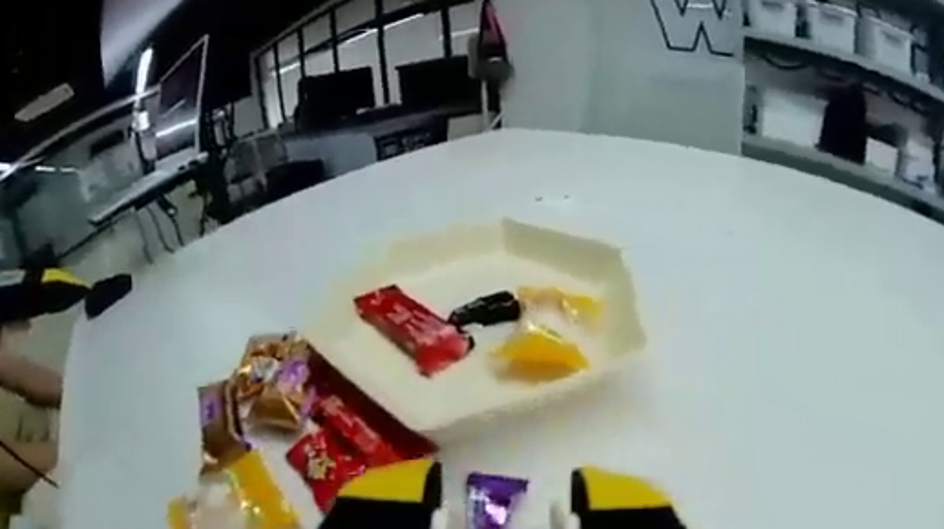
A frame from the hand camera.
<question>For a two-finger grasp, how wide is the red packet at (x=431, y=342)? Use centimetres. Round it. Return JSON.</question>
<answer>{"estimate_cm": 3}</answer>
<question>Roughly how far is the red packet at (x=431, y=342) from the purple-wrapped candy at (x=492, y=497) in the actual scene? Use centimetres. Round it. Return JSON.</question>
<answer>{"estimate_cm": 10}</answer>
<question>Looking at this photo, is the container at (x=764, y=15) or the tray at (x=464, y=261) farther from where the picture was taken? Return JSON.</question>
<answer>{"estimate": "container"}</answer>
